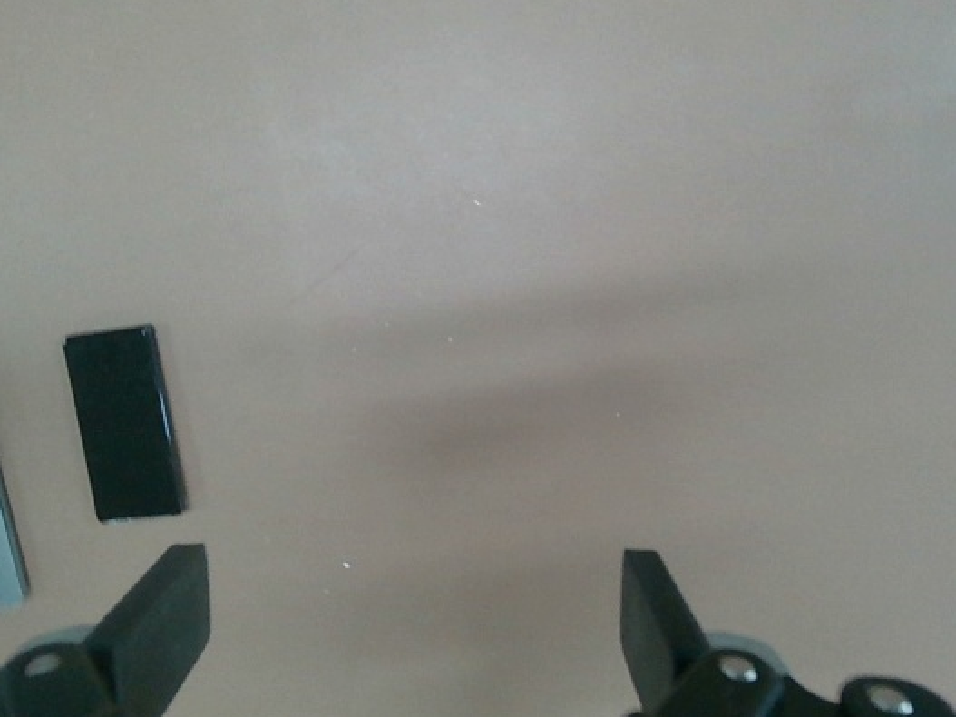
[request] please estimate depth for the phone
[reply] 0.563 m
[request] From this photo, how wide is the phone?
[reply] 0.076 m
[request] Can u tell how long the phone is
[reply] 0.156 m
